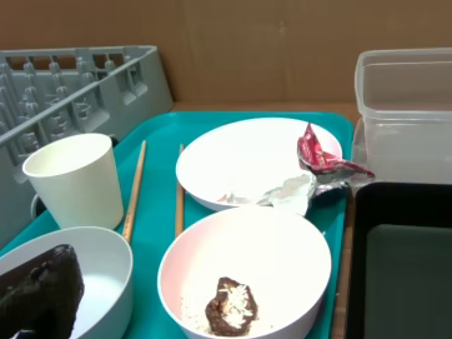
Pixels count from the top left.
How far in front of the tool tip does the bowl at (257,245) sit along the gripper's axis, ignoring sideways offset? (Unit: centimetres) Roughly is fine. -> About 19 centimetres
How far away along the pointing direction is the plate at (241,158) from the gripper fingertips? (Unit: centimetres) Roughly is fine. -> About 36 centimetres
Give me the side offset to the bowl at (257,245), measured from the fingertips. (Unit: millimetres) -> Left: 13 millimetres
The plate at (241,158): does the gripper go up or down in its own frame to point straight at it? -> Down
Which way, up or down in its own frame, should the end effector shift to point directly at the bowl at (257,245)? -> Down
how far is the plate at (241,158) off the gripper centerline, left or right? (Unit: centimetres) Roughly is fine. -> Left: 4 centimetres
